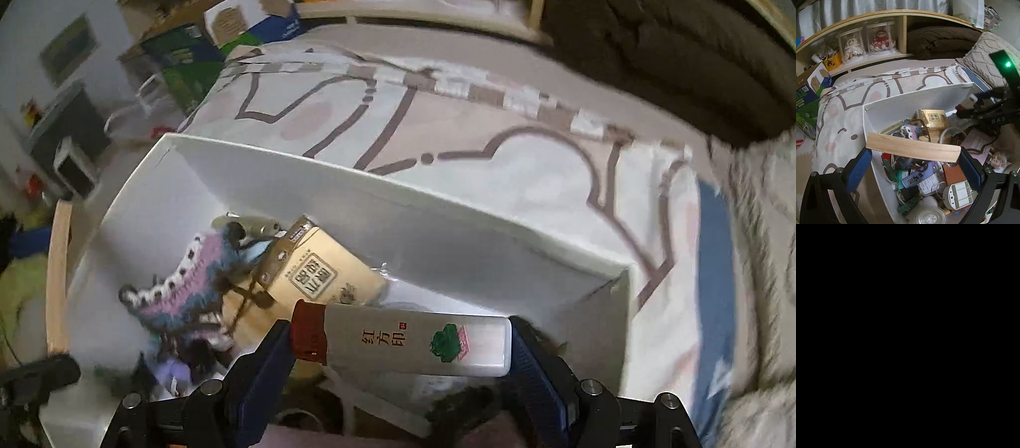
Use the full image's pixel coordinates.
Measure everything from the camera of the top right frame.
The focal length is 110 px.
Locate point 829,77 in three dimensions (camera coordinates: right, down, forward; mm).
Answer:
(-436, -195, 448)

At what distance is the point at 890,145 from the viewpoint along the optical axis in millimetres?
98

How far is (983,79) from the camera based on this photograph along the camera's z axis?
19.29 inches

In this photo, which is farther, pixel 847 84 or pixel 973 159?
pixel 847 84

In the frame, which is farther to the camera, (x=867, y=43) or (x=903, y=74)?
(x=867, y=43)

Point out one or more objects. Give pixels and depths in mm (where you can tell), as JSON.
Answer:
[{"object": "round clear lid", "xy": [929, 216]}, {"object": "brown leather case", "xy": [954, 174], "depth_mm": 155}, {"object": "white rectangular storage box", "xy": [917, 98], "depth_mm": 230}]

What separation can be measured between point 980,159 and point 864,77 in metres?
0.449

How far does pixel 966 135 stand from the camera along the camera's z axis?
0.706ft

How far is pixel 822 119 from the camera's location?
28.9 cm

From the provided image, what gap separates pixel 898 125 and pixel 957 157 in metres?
0.184

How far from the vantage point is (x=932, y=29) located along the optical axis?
0.445m

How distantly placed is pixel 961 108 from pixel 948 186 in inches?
5.82

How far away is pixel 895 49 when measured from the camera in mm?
589

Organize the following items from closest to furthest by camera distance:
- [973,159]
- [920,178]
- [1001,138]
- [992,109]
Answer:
[973,159] → [992,109] → [920,178] → [1001,138]

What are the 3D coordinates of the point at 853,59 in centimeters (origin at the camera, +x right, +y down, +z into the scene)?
(-33.4, -32.1, 52.5)

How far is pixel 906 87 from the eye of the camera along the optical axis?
382mm

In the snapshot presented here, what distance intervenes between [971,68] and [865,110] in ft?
2.096

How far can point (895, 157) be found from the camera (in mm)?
199
